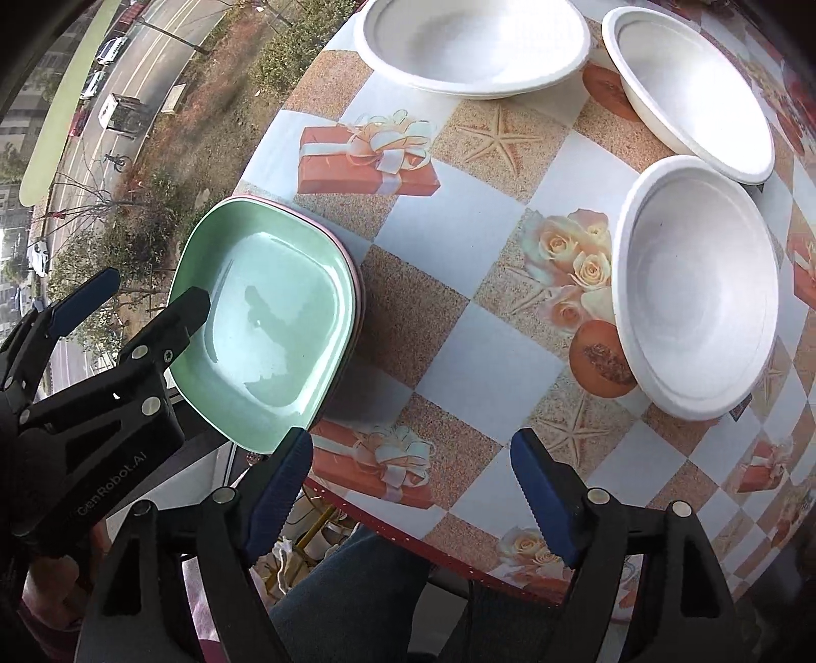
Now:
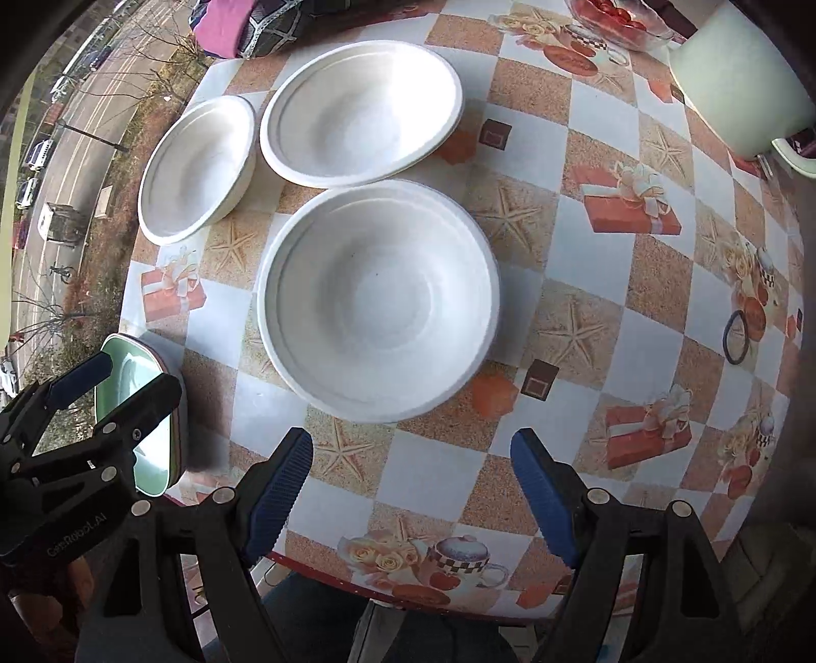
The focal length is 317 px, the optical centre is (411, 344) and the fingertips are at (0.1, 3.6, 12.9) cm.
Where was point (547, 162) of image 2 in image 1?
[781, 220]
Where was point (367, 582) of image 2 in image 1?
[509, 574]
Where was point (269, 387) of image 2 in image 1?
[512, 336]
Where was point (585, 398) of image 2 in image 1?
[753, 427]
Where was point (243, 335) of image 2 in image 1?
[497, 257]
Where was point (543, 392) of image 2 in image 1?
[738, 414]
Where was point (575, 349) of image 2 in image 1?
[764, 385]
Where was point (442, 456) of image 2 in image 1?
[658, 454]
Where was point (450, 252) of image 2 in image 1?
[744, 270]
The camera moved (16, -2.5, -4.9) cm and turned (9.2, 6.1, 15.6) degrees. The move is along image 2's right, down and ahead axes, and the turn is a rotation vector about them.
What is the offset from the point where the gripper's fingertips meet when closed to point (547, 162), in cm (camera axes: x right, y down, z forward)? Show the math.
Same point in image 1: (781, 220)
Lens distortion: too large to triangulate
Estimated depth ≈ 20.2 cm
Right of the camera ≈ 10.8 cm
Down from the camera ≈ -14.3 cm
Offset = (right, down, depth) - fingertips = (10.8, -14.3, 20.2) - (0.1, 3.6, 12.9) = (10.7, -17.9, 7.3) cm
Between the fingers? no
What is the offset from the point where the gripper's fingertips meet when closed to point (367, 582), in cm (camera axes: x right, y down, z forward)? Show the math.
Same point in image 1: (509, 574)
Lens distortion: too large to triangulate
Estimated depth ≈ 23.9 cm
Right of the camera ≈ -4.2 cm
Down from the camera ≈ 22.9 cm
Offset = (right, down, depth) - fingertips = (-4.2, 22.9, 23.9) - (0.1, 3.6, 12.9) = (-4.3, 19.3, 11.0) cm
Between the fingers? no
